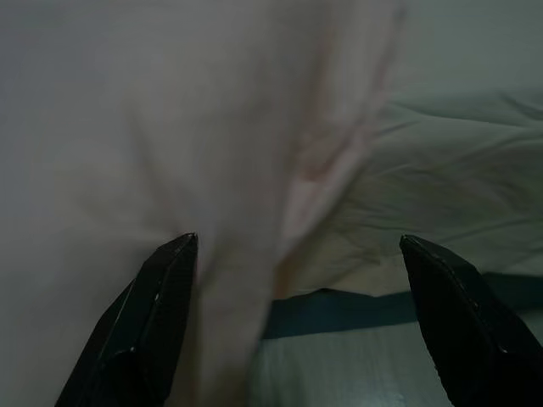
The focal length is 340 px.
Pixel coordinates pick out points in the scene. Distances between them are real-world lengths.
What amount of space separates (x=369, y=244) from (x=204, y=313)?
25.8cm

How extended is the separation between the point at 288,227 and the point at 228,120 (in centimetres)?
8.9

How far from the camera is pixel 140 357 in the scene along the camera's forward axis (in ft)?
0.22

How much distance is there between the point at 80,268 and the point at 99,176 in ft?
0.09

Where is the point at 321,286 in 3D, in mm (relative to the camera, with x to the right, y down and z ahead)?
(62, 103, 413)

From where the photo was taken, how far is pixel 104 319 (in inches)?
2.90

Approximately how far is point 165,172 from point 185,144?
1.3 cm

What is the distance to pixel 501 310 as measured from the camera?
0.07 metres

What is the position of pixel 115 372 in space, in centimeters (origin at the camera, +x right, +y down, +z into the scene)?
(-2.9, 3.3, 6.6)

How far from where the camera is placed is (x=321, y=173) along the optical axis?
0.22 m

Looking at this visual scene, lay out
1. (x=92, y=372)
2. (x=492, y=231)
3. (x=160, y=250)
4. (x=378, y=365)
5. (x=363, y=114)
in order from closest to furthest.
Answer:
(x=92, y=372), (x=160, y=250), (x=363, y=114), (x=492, y=231), (x=378, y=365)

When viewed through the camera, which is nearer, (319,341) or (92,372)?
(92,372)

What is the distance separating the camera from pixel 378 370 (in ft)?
1.88

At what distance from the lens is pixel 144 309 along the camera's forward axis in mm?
75

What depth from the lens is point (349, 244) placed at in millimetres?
347

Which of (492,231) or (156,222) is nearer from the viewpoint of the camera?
(156,222)

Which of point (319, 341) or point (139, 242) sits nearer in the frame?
point (139, 242)

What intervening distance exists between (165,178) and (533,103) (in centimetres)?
28.4

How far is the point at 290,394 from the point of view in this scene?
56.8 centimetres

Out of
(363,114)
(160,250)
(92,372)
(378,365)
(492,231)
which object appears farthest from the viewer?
(378,365)

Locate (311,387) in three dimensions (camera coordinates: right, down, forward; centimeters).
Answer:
(7.1, 31.0, 57.0)

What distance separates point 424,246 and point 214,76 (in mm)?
100

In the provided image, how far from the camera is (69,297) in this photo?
0.10 metres
